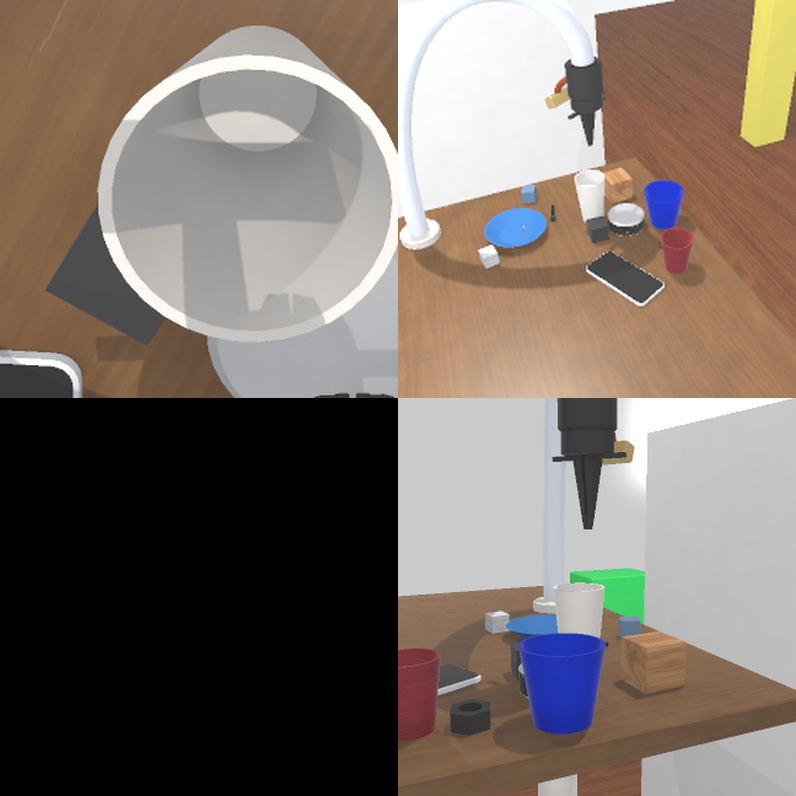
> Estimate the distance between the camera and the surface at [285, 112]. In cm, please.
about 27.8 centimetres
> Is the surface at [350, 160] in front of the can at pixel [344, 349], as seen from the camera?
yes
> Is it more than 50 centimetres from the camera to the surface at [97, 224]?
no
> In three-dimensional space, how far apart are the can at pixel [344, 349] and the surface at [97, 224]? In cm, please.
about 9.7 centimetres
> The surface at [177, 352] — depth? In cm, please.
about 32.2 centimetres
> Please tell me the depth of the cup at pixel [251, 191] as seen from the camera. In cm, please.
about 25.4 centimetres
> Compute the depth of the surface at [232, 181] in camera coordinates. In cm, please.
about 25.8 centimetres
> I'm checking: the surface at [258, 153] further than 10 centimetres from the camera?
yes
